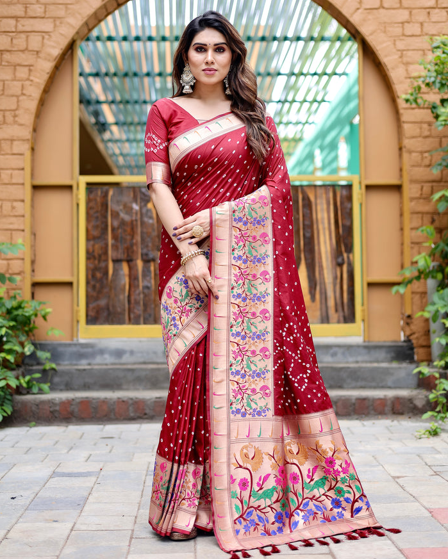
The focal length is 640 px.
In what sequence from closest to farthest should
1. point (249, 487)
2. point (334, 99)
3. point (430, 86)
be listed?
1. point (249, 487)
2. point (430, 86)
3. point (334, 99)

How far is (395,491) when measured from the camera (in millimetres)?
2646

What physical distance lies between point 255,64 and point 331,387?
3.75 metres

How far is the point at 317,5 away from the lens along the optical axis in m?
5.35

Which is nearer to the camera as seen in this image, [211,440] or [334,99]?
[211,440]

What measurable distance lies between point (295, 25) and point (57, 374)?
3.77 meters

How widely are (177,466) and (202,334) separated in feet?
1.47

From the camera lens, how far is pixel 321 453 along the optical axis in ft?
7.23

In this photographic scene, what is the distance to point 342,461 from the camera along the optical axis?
7.25ft

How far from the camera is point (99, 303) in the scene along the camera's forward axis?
484 cm

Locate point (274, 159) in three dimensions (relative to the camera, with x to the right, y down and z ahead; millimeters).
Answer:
(185, -437, 2322)

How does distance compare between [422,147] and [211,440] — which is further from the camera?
[422,147]

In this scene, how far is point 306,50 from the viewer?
627 centimetres

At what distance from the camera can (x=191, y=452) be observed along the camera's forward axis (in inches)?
84.4

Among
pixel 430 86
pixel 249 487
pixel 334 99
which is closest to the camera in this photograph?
pixel 249 487

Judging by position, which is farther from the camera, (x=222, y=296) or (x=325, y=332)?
(x=325, y=332)

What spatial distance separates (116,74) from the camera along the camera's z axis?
6782 mm

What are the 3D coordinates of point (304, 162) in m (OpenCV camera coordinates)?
(1.44, -2.09, 11.34)

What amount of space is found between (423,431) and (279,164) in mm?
2119

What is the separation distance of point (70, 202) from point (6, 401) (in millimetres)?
1571

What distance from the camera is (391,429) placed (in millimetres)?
3859

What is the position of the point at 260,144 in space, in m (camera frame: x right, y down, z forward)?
(0.13, -0.48, 2.26)

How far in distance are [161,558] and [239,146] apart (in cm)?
138
